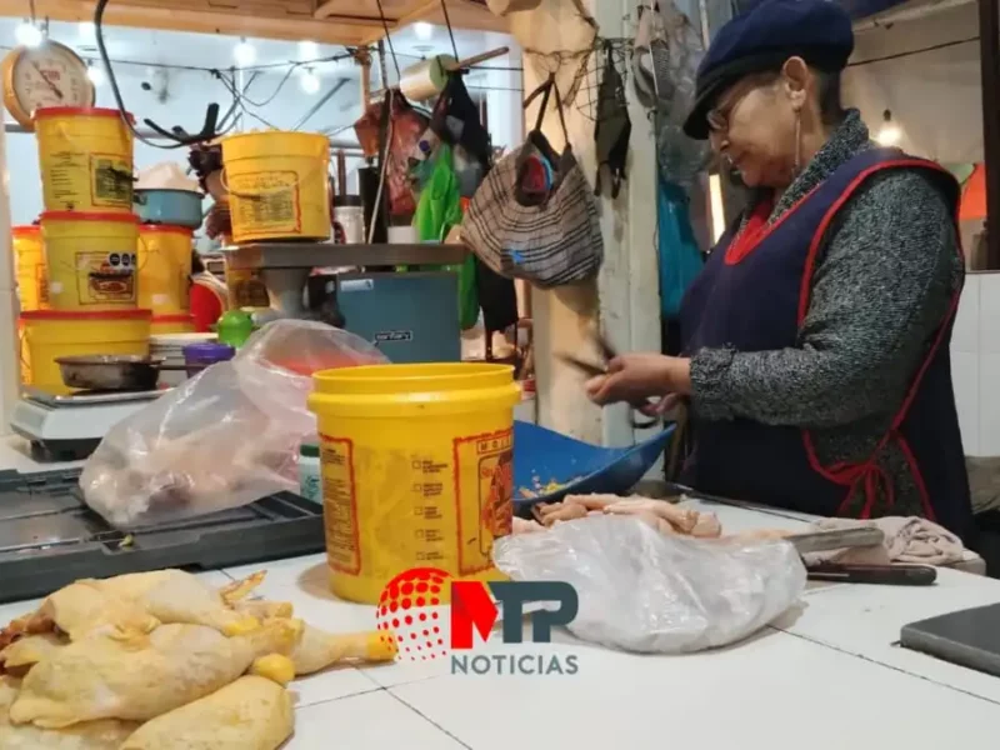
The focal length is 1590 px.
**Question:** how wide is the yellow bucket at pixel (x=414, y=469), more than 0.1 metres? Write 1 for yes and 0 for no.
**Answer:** 1

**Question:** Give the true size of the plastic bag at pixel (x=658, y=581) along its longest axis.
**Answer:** ~0.33 metres

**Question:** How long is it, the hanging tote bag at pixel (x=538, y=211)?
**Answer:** ~0.41 metres

